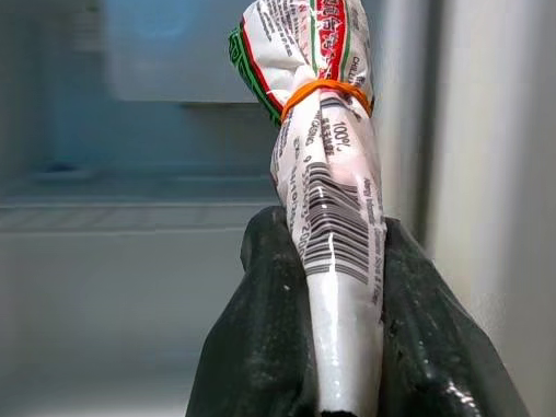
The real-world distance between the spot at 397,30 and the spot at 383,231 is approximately 169 mm.
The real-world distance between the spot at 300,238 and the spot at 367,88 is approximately 54 mm.
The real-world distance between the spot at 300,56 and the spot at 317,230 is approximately 59 mm.
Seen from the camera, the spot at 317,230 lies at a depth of 70 mm.
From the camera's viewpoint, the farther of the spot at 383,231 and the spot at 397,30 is the spot at 397,30.
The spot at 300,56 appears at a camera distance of 111 mm.
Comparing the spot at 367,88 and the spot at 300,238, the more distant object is the spot at 367,88.
